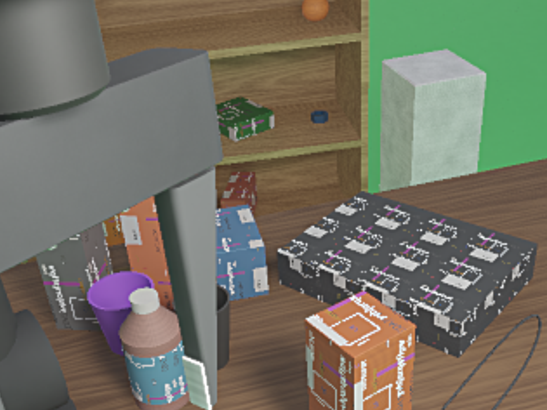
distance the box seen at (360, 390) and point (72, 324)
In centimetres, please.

47

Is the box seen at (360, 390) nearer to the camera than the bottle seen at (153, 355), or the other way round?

box

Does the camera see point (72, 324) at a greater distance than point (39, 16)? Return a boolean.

True

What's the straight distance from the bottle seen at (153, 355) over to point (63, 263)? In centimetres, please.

21

